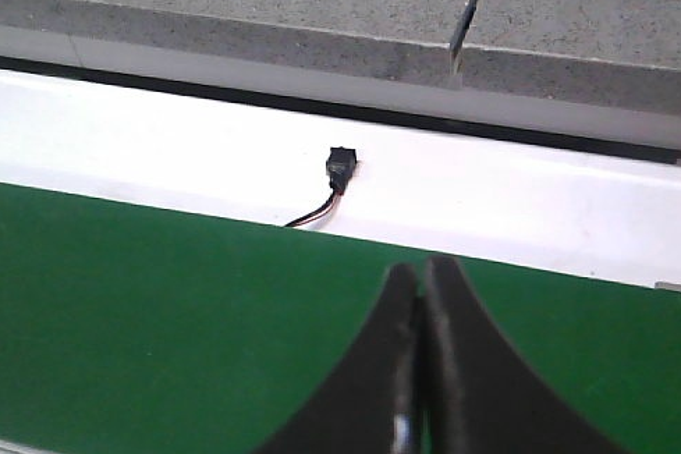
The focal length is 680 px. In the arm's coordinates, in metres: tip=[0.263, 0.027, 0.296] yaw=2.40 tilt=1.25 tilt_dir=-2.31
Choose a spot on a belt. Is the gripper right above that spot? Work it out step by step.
Belt: pixel (144, 297)
Where the gripper would land: below the image
Offset right in the image ≈ -0.156 m
Offset up in the image ≈ 0.164 m
Image right, in the arm's axes = (cos(yaw), sin(yaw)) = (cos(2.40), sin(2.40)) = (-0.737, 0.675)
Image up, in the arm's axes = (-sin(yaw), cos(yaw)) = (-0.675, -0.737)
Move = offset right × image right + offset up × image up = -0.156 × (-0.737, 0.675) + 0.164 × (-0.675, -0.737) = (0.004, -0.226) m
New position = tip + move = (0.263, 0.027) + (0.004, -0.226) = (0.267, -0.199) m
Distance to move = √(0.004² + (-0.226)²) = 0.226 m
Lined up (within 0.02 m)? 0.226 ≥ 0.02, so no
